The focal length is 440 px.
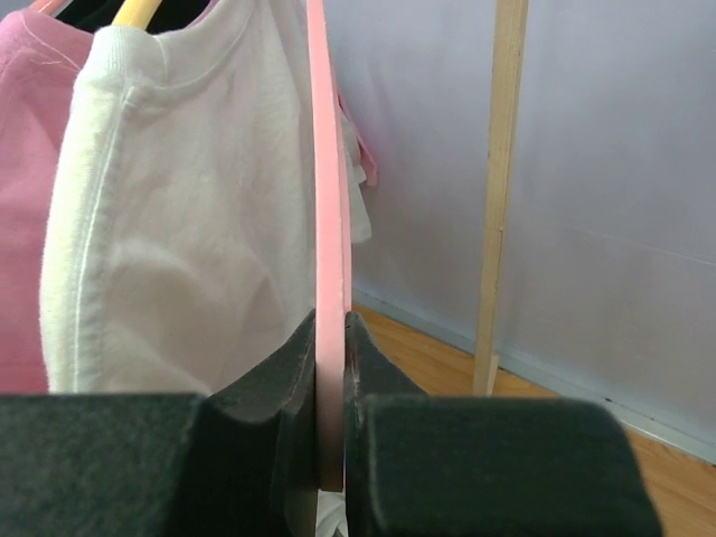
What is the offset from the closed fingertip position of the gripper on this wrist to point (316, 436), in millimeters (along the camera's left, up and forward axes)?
(2, -18, -54)

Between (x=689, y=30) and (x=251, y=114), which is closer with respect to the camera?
(x=251, y=114)

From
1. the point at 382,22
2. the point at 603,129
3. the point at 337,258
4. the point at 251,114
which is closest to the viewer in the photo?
the point at 337,258

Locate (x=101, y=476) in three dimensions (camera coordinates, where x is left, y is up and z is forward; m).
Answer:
(0.018, -0.015, 0.030)

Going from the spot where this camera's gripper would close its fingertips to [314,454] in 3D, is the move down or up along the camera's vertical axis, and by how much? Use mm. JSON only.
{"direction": "down", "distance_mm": 22}

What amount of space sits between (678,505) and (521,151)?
404mm

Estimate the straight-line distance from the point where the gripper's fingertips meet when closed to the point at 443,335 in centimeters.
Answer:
53.8

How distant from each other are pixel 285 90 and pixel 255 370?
8.63 inches

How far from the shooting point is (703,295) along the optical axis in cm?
40.5

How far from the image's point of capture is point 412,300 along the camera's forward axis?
691 mm

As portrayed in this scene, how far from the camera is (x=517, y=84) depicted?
216 mm

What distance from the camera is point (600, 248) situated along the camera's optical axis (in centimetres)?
43.9

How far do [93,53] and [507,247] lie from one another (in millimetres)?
455

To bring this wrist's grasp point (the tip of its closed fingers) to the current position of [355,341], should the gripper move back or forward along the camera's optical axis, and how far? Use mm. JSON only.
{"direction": "back", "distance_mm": 37}

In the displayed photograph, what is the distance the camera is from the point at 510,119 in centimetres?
22.5

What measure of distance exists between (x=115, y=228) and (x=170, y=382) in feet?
0.25

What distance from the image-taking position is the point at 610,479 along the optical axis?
0.099 ft

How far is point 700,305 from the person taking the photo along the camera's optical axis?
0.41 m

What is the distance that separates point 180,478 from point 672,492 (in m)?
0.60

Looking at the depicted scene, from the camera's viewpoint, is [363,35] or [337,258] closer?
[337,258]

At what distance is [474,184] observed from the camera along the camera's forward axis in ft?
1.59

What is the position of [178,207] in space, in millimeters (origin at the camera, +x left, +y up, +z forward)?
(79, 26, 194)

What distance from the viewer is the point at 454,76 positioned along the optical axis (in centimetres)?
42.4

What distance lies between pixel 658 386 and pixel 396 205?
379mm

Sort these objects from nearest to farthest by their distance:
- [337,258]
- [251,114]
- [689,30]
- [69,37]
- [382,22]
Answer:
1. [337,258]
2. [69,37]
3. [251,114]
4. [689,30]
5. [382,22]

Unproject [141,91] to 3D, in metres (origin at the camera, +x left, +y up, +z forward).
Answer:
(0.077, 0.063, 0.155)
